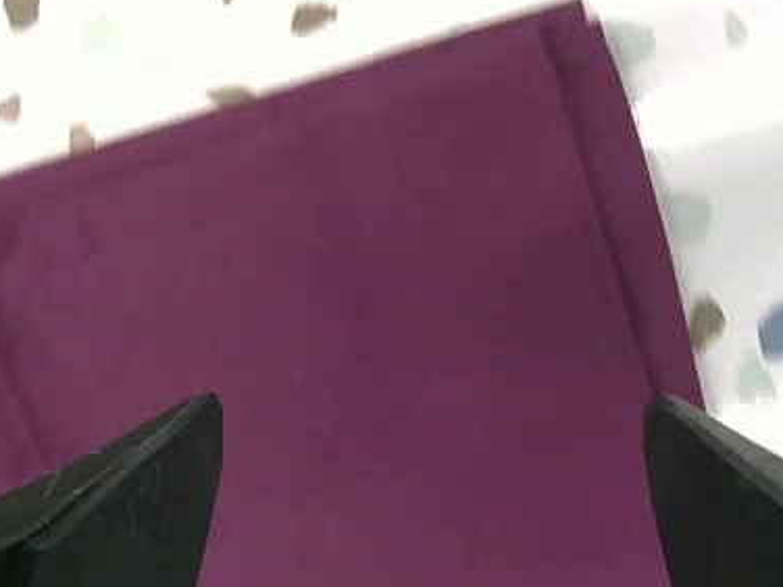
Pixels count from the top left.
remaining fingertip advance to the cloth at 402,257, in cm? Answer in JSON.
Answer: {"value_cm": 7.8}
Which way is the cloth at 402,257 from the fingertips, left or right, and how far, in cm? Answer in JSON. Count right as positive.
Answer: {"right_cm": -0.9}
